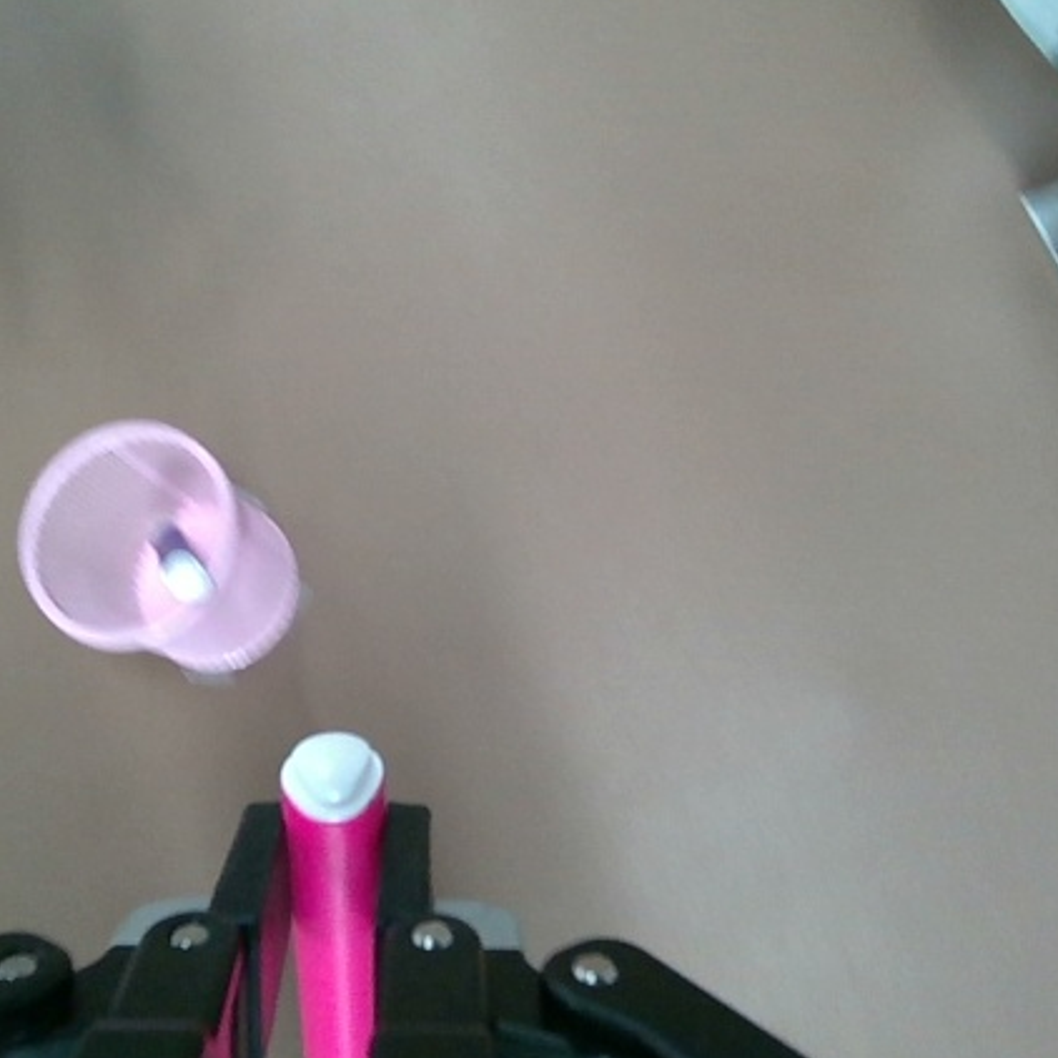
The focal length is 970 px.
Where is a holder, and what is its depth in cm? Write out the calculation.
Pixel: (111, 512)
Edges: (54, 460), (254, 660)
Apparent size = sqrt((254 - 54)^2 + (660 - 460)^2) = 283 px
Real size: about 12.8 cm
Distance from the camera = focal length * real size / apparent size = 970 * 12.8 / 283 = 43.9 cm
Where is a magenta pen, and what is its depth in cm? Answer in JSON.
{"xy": [332, 886], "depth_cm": 14.5}
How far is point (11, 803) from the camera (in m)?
0.456
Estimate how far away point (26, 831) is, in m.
0.452
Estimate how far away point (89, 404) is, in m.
0.511
